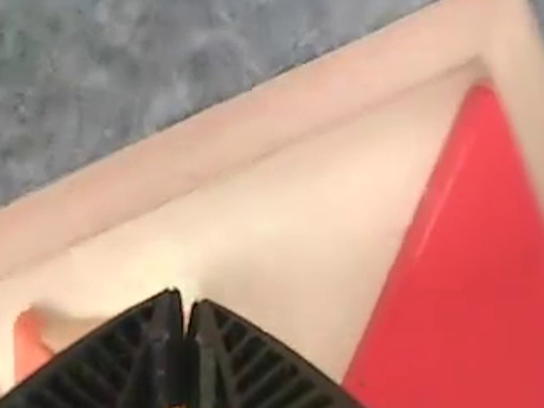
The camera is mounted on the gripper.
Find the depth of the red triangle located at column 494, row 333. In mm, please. 137 millimeters, roughly.
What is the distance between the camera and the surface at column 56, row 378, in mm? Somewhere near 100 millimeters.
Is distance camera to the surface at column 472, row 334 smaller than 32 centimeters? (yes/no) Yes.
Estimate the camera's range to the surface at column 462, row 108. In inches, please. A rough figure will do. Looks like 5 inches.
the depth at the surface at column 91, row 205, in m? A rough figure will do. 0.13 meters from the camera.
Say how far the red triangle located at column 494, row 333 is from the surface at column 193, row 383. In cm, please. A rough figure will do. Just about 6 centimeters.
